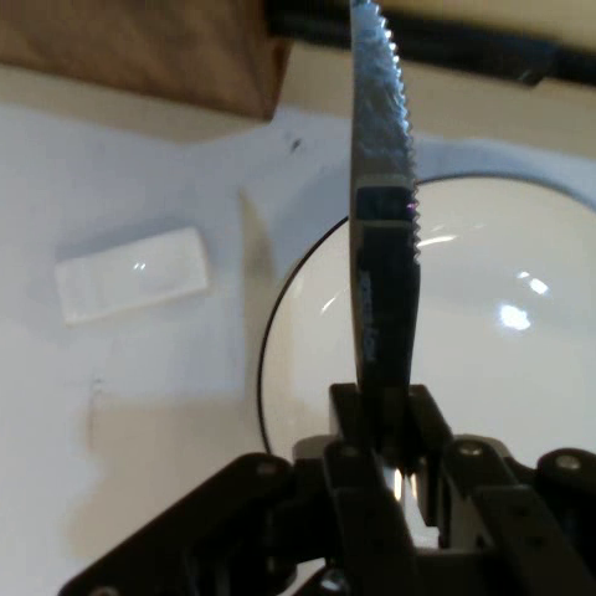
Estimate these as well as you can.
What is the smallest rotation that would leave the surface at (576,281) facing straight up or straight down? 20 degrees
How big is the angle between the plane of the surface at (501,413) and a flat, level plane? 2 degrees
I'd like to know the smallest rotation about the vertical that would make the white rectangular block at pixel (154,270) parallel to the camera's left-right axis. 14 degrees
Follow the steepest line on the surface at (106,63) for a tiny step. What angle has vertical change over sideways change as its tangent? 90 degrees
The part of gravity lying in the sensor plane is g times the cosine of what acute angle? 84 degrees
